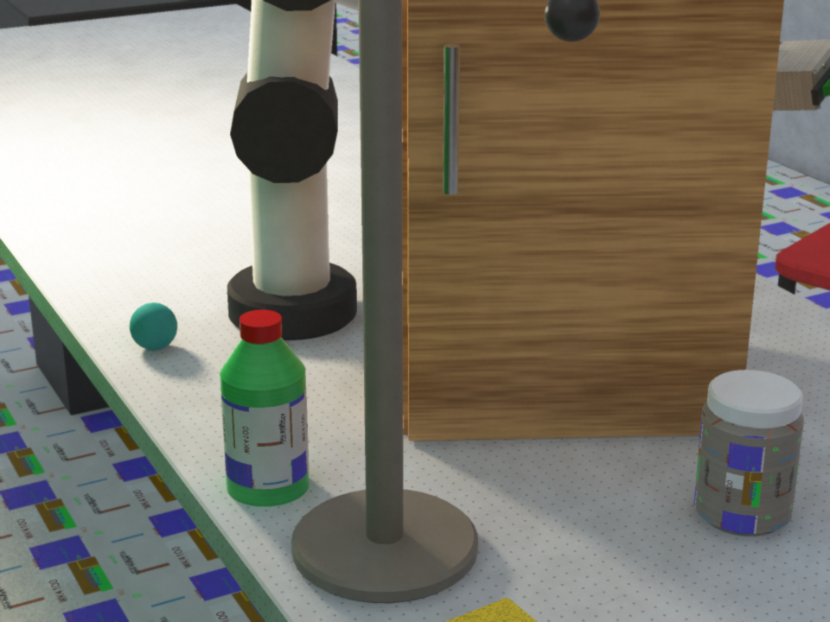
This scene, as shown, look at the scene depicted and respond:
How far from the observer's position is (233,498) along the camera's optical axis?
1.090 m

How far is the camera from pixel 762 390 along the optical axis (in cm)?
102.8

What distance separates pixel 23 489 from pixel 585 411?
161.0cm

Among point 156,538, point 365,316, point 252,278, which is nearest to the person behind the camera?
point 365,316

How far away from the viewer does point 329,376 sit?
1.276 m

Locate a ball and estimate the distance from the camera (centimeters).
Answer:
(153,326), 129.8 centimeters

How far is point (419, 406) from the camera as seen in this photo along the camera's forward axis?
1.153 meters

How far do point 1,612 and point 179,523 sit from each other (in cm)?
33.9

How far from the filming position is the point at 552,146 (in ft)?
3.514

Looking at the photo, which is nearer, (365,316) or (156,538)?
(365,316)

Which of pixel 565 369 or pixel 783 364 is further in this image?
pixel 783 364

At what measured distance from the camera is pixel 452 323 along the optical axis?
112.6cm

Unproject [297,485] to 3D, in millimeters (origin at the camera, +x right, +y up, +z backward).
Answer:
(-86, -128, -1086)

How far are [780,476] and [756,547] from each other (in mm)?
54

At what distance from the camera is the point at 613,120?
3.494 feet

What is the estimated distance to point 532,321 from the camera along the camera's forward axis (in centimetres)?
112.8

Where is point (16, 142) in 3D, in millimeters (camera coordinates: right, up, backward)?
(-510, 217, -1888)

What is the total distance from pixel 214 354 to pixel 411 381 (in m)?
0.246
